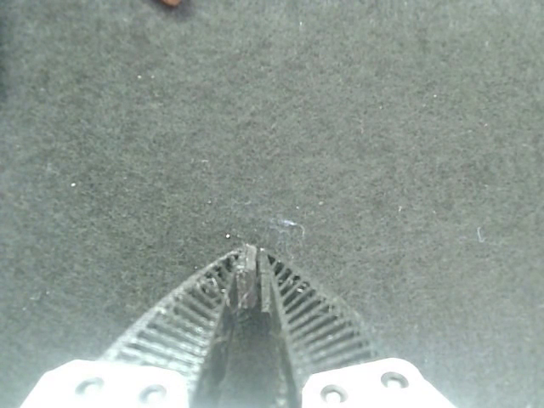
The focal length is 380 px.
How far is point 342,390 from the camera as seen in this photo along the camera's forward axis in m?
0.07

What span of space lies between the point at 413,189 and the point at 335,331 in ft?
0.21

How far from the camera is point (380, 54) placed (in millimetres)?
134

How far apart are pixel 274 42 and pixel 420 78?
0.05 metres

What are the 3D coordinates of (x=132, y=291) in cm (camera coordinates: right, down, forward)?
(-4.7, 3.1, 13.3)

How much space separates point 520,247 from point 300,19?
0.352 feet

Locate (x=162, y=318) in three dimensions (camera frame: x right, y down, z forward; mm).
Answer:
(-25, 28, 93)

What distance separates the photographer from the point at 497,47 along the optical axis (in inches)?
5.18

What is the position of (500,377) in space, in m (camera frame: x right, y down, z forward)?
(0.076, 0.058, 0.127)

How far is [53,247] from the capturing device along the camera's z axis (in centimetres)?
13.8

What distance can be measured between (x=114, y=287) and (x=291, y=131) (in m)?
0.08

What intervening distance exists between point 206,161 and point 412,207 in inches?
2.87

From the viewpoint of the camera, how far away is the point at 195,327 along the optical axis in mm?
91

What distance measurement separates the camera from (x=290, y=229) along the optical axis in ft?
0.44

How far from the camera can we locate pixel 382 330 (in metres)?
0.13

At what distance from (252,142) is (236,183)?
1.5 centimetres

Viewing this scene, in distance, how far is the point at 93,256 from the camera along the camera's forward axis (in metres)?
0.14

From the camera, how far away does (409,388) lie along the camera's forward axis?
7.4 cm
